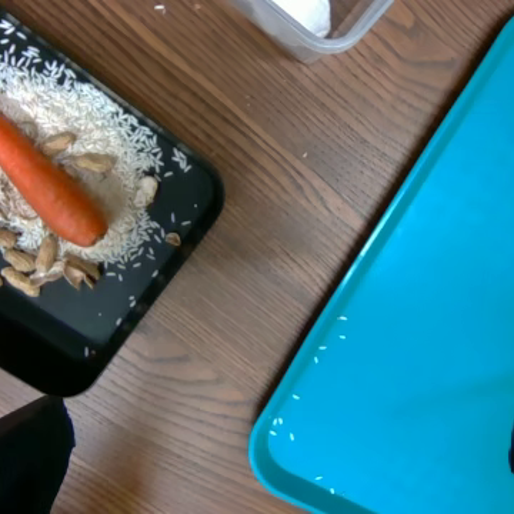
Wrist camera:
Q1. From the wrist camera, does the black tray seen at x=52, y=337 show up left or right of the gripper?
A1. left

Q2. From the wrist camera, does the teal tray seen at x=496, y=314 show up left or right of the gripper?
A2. right

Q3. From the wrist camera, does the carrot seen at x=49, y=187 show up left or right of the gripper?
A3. left

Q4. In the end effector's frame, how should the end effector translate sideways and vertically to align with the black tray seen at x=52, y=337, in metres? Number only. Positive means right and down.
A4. (-0.172, 0.123)

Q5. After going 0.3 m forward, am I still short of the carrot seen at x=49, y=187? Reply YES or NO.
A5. NO

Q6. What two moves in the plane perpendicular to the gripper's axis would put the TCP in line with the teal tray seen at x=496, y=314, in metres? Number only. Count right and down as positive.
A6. (0.155, 0.122)

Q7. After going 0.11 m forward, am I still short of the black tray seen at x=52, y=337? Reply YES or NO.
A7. YES

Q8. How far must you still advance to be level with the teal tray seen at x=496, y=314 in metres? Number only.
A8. 0.228

